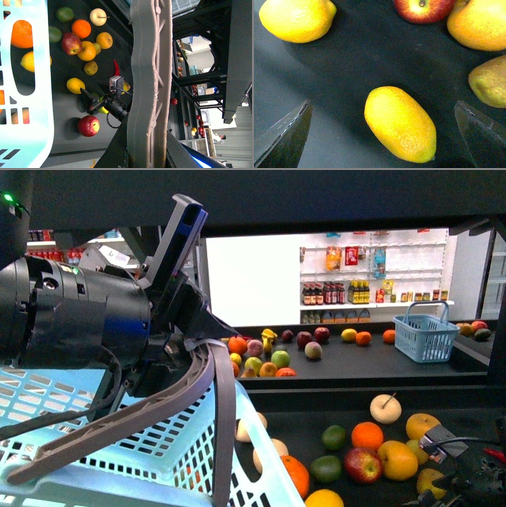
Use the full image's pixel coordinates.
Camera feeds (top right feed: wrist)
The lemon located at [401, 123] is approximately 5.1 cm in width.
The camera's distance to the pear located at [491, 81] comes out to 18.1 cm.
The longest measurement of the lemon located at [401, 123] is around 8.6 cm.
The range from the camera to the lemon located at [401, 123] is 15.5 cm.
